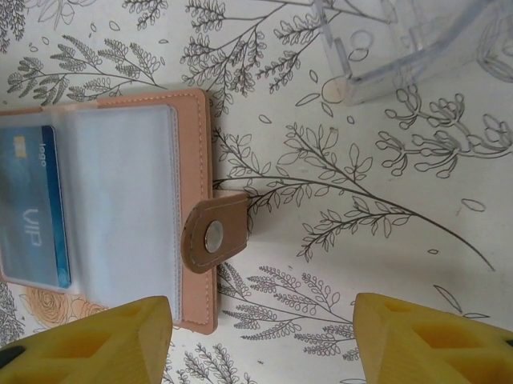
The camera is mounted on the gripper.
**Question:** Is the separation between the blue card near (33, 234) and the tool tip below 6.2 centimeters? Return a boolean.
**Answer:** false

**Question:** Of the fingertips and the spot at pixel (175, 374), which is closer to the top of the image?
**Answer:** the fingertips

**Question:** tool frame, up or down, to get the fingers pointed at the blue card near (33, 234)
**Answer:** down

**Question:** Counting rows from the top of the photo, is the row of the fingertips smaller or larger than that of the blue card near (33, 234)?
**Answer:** larger

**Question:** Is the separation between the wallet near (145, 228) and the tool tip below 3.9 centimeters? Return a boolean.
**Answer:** false

